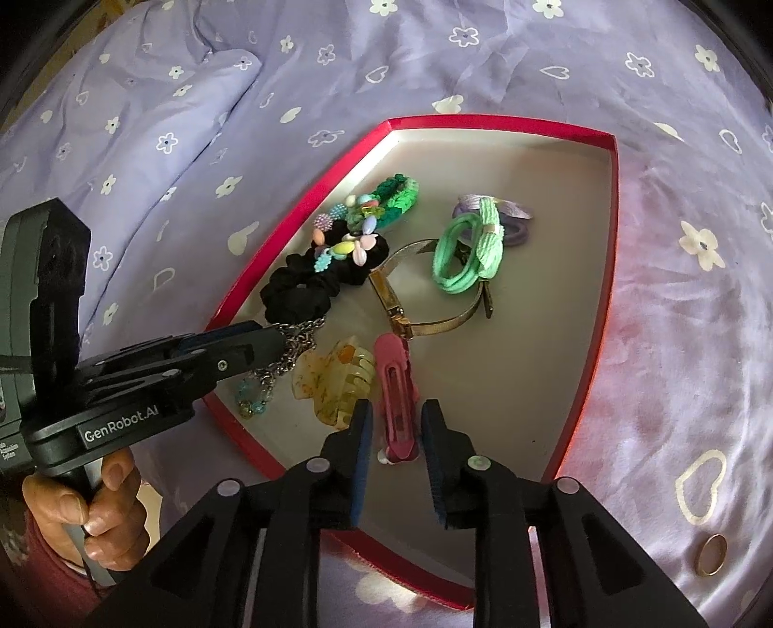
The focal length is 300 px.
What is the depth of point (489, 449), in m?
0.11
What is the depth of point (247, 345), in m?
0.14
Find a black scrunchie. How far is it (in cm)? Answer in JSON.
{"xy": [296, 295], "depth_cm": 15.8}
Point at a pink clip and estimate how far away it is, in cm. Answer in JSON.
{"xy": [390, 349], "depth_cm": 13.3}
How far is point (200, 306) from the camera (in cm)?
21.8
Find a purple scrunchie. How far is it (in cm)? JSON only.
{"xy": [513, 217], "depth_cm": 14.7}
